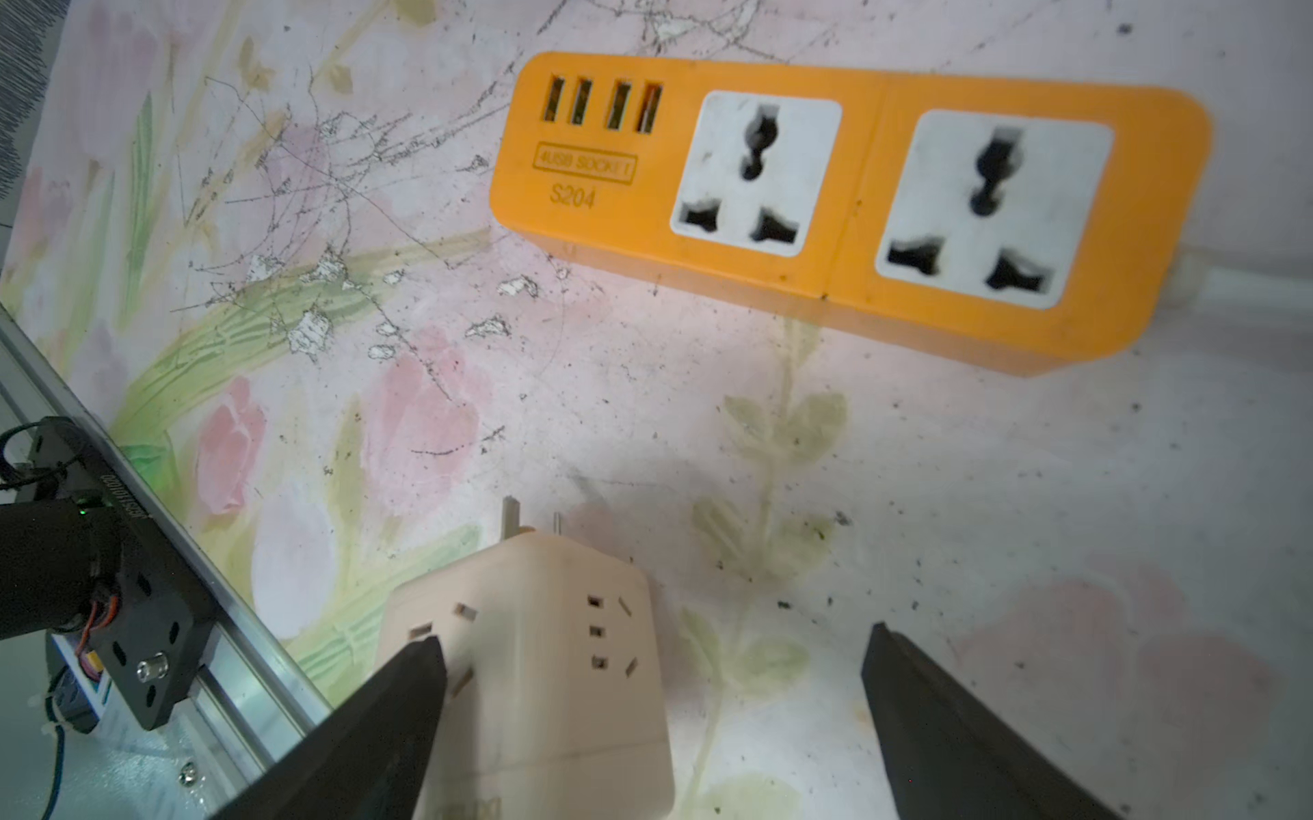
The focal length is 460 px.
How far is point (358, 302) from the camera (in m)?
0.205
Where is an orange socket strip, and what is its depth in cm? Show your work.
Pixel: (853, 206)
Endpoints: (489, 195), (1180, 236)
Apparent size = √((1180 − 489)² + (236 − 195)²) = 692 px
Actual size ≈ 15.9 cm
Depth = focal length × actual size / apparent size = 460 × 15.9 / 692 = 10.6 cm
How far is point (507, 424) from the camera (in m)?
0.173
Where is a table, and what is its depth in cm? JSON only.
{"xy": [924, 461], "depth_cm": 12.3}
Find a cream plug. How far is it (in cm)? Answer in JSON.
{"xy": [539, 661], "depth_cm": 9.0}
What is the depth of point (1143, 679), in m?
0.105
